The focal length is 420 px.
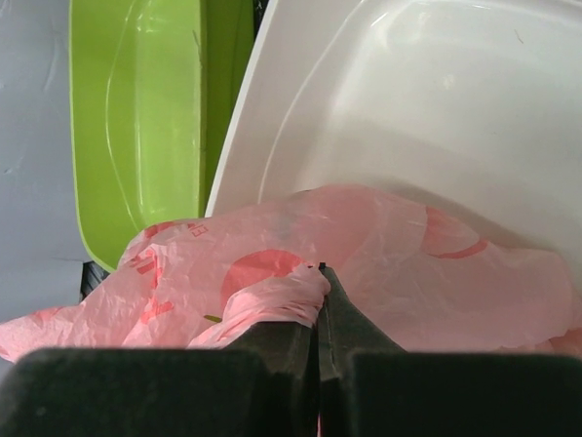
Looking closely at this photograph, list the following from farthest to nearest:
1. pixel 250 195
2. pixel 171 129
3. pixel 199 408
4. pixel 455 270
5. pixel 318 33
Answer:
pixel 171 129 → pixel 250 195 → pixel 318 33 → pixel 455 270 → pixel 199 408

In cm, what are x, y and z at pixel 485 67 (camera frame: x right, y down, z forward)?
(12.3, -9.5, 25.7)

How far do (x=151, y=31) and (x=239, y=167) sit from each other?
314 mm

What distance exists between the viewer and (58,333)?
0.548 feet

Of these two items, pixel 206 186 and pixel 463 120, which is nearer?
pixel 463 120

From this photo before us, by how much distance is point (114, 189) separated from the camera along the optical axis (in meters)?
0.571

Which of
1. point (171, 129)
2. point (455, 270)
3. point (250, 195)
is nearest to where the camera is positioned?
point (455, 270)

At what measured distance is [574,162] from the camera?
226 mm

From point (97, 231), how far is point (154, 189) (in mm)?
87

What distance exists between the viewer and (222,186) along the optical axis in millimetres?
333

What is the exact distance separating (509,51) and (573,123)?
0.059 meters

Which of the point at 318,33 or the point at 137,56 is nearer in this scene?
the point at 318,33

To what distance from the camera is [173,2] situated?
504 mm

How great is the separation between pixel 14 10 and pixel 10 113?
126mm

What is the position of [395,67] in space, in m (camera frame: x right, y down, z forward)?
(0.076, -0.110, 0.303)

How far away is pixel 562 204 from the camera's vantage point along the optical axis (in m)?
0.232

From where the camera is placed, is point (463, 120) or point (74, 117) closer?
point (463, 120)

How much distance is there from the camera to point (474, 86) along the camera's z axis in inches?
10.37

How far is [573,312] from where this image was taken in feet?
0.714

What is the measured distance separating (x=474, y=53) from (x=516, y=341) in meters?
0.178

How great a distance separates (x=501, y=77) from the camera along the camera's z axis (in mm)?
251

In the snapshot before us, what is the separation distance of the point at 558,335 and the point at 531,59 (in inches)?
6.20

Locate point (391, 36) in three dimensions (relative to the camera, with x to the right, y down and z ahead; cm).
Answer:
(7.4, -13.3, 30.3)
